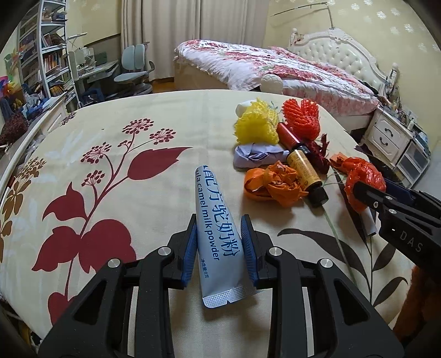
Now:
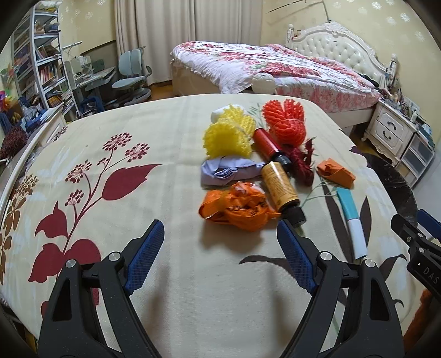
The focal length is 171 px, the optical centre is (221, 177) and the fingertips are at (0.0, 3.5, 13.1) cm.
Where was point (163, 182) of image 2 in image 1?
[196, 163]
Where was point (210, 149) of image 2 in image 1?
[242, 136]
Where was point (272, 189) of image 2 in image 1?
[298, 172]
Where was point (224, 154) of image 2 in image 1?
[254, 141]
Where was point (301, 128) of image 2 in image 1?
[317, 125]
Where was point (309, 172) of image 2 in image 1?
[326, 161]
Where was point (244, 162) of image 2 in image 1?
[274, 149]
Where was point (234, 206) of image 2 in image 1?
[277, 181]
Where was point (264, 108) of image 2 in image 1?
[284, 104]
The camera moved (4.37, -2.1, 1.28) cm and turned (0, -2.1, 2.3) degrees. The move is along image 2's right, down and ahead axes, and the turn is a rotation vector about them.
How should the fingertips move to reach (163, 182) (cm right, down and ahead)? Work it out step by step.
Same point in image 1: (196, 163)
Lens distortion: small
With the camera's turn undone = (196, 163) rotated by (0, 2.1, -2.3) degrees = (202, 164)
Parallax in x = 202 − 163 = 39 px
Pixels from centre = 202 − 221 = -19 px
Depth = (focal length × move right − pixels from centre × move ahead) ÷ parallax = (171 × 4.37 − (-19) × 1.28) ÷ 39 = (747.27 − (-24.32)) ÷ 39 = 771.59 ÷ 39 = 19.8 cm
Right of the camera ≈ -7.0 cm
Down from the camera ≈ 0.5 cm
Offset = (right, down, depth) − fingertips = (-7.0, 0.5, 19.8) − (0.0, 3.5, 13.1) = (-7.0, -3.0, 6.7) cm
Is that point where the fingertips would close? no
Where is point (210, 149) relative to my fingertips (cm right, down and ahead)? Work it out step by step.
Same point in image 1: (242, 136)
Lens distortion: small
With the camera's turn undone = (242, 136) rotated by (0, 2.1, -2.3) degrees = (247, 135)
Parallax in x = 247 − 210 = 37 px
Pixels from centre = 247 − 221 = 26 px
Depth = (focal length × move right − pixels from centre × move ahead) ÷ parallax = (171 × 4.37 − 26 × 1.28) ÷ 37 = (747.27 − 33.28) ÷ 37 = 713.99 ÷ 37 = 19.3 cm
Right of the camera = (x − centre x) × depth ÷ focal length = (210 − 221) × 19.3 ÷ 171 = -1.2 cm
Down from the camera = (y − centre y) × depth ÷ focal length = (149 − 177) × 19.3 ÷ 171 = -3.2 cm
Offset = (right, down, depth) − fingertips = (-1.2, -3.2, 19.3) − (0.0, 3.5, 13.1) = (-1.2, -6.7, 6.2) cm
Is that point where the fingertips would close? no
